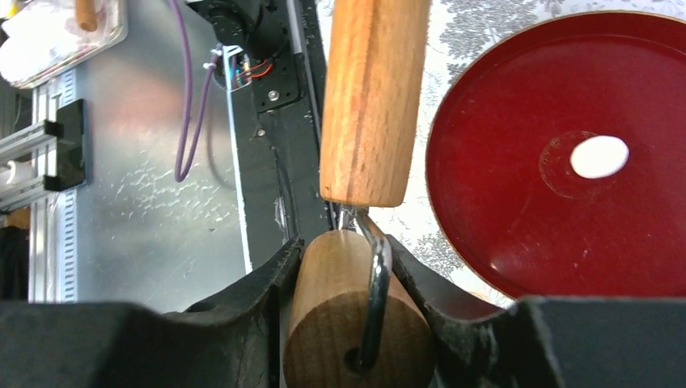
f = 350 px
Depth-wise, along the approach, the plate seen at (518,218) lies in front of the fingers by 13.5 cm.
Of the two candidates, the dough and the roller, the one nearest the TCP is the roller.
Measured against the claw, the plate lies right.
